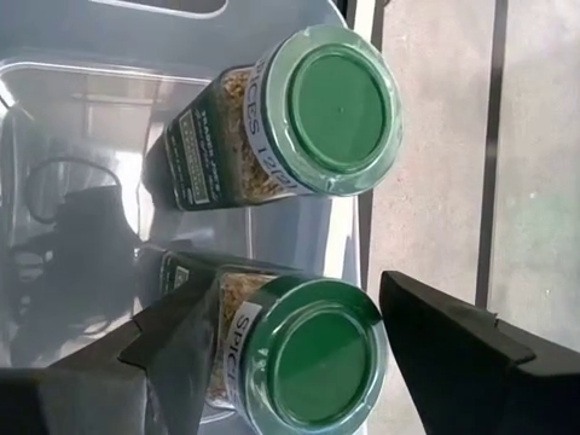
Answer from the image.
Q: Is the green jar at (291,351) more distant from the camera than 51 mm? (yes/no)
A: yes
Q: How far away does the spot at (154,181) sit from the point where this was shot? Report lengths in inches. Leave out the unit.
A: 7.3
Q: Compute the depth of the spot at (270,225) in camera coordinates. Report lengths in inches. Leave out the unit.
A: 8.4
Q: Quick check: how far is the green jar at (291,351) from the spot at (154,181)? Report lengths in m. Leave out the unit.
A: 0.125
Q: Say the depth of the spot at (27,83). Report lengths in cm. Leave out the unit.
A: 16.1
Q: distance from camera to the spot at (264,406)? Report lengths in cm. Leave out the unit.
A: 8.7
